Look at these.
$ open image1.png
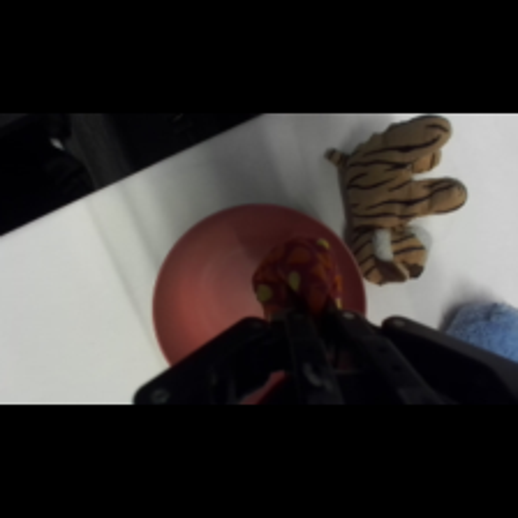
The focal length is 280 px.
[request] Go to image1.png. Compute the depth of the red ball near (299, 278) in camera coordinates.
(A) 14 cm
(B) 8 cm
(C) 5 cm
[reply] (A)
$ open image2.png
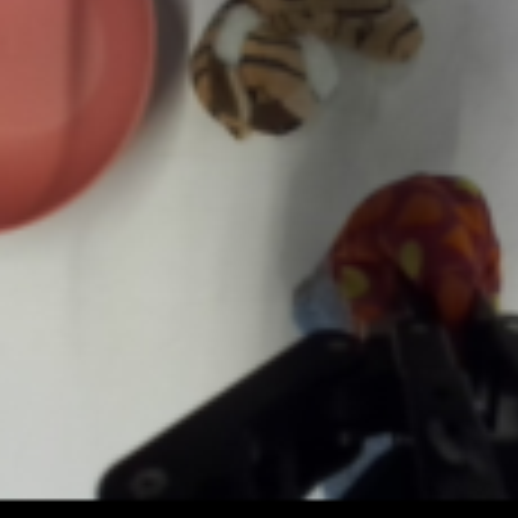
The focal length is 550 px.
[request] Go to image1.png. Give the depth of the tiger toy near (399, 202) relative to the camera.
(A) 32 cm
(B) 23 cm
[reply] (B)
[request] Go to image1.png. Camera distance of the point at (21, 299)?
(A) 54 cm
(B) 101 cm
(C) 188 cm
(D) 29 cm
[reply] (D)
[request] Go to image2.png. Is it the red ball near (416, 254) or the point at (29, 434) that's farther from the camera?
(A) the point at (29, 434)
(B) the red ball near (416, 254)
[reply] (A)
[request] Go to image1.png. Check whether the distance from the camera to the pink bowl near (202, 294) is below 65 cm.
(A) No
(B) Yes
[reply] (B)
